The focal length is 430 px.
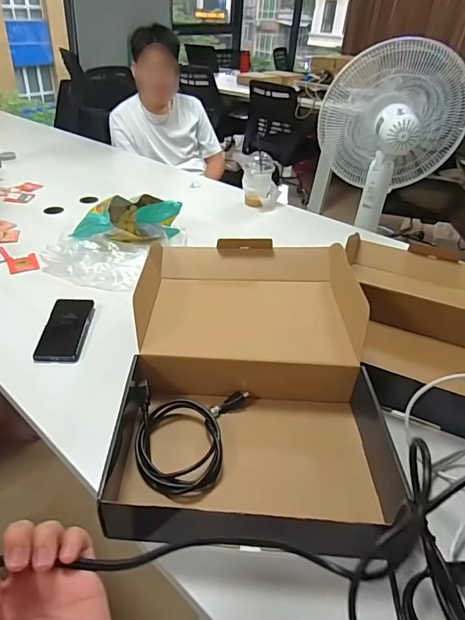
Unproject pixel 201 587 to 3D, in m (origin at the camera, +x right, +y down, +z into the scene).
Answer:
(-0.035, 0.296, 0.459)

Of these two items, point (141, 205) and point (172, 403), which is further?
point (141, 205)

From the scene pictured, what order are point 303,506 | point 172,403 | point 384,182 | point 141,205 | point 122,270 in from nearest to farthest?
point 303,506 < point 172,403 < point 122,270 < point 141,205 < point 384,182

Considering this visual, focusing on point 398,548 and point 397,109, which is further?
point 397,109

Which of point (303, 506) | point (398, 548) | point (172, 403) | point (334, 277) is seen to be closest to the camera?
point (398, 548)

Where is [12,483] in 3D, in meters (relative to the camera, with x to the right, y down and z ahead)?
(-0.681, 0.534, 1.265)

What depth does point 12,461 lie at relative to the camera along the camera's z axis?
1.28 m

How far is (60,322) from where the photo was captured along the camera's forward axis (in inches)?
30.10

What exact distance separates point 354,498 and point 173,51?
5.671ft

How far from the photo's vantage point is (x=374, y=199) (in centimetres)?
141.4

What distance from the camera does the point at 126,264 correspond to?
925mm

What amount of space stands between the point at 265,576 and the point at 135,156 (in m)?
1.71

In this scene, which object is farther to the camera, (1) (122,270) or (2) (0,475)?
(2) (0,475)

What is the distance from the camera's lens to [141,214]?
3.534 feet

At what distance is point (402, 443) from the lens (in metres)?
0.64

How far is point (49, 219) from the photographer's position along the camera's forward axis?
1.16m

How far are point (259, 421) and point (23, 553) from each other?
0.41 meters

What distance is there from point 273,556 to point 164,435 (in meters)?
0.23

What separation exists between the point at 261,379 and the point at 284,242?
54.7 cm

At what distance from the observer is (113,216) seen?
44.93 inches

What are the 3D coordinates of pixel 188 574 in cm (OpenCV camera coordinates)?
(-4.9, 28.5, 46.3)

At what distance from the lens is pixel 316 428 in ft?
2.10

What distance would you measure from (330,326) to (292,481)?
0.848ft
